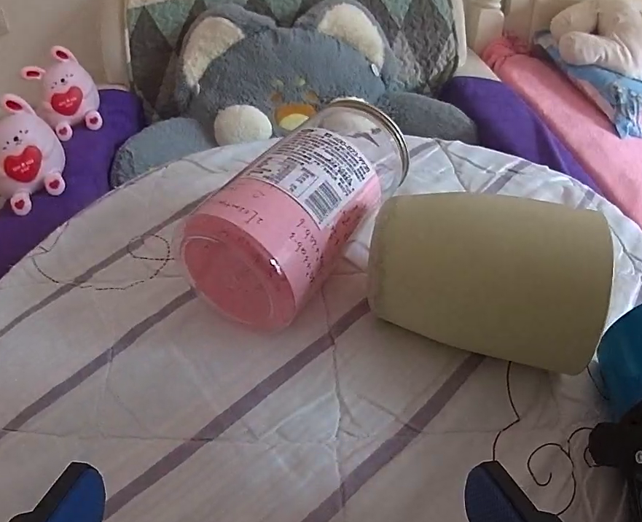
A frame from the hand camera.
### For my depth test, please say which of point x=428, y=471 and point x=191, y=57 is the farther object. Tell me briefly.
For point x=428, y=471 versus point x=191, y=57, the deeper object is point x=191, y=57.

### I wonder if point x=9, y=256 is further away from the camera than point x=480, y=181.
Yes.

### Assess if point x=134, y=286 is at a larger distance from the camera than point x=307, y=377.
Yes.

